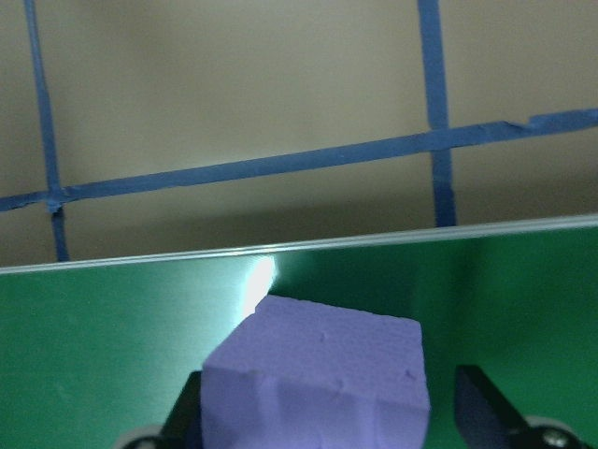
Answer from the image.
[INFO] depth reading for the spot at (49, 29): 27.6 cm
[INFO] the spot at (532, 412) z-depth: 15.7 cm
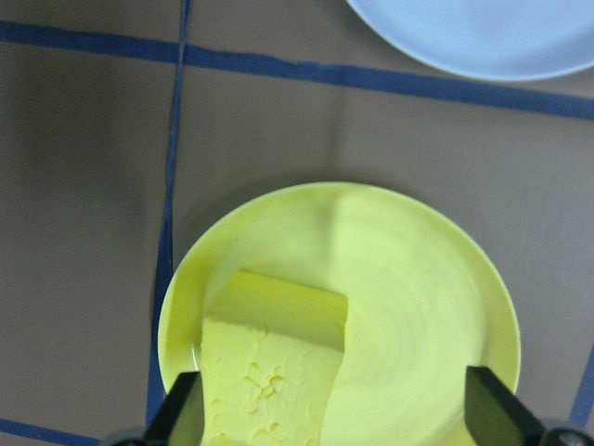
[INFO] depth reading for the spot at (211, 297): 23.5 cm
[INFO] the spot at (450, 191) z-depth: 22.2 cm
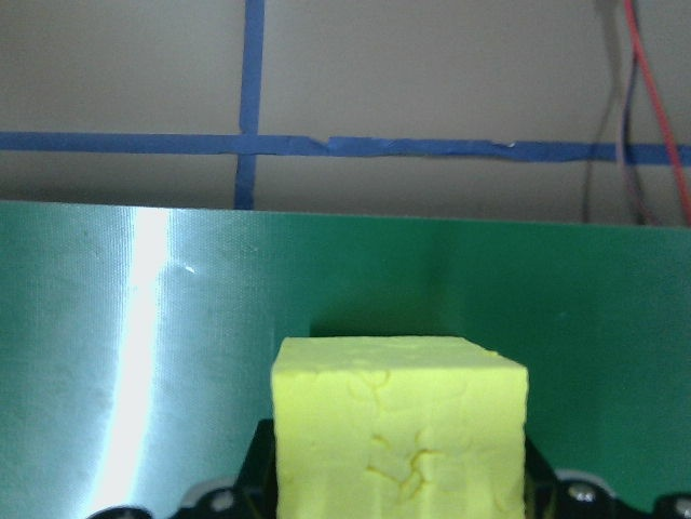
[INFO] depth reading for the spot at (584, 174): 23.6 cm
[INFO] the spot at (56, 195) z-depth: 26.1 cm
